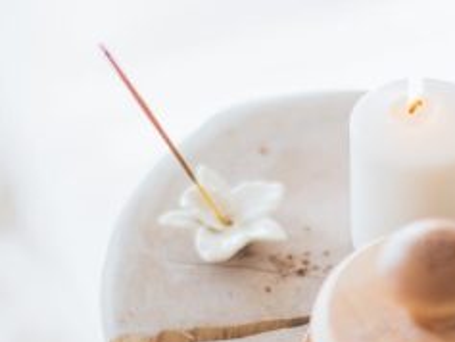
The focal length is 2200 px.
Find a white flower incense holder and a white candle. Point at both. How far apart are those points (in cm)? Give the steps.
White flower incense holder: pixel (227, 216), depth ~ 109.0 cm
White candle: pixel (417, 158), depth ~ 101.1 cm
Offset across the image ~ 9.4 cm
Depth offset = 109.0 - 101.1 = 7.9 cm
Distance = sqrt(offset across the image**2 + depth offset**2) = sqrt(9.4**2 + 7.9**2) = 12.3 cm
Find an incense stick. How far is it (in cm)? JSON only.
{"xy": [167, 139], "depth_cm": 106.0}
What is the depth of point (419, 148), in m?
1.01
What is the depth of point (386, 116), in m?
1.02
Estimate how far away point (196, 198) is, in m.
1.09
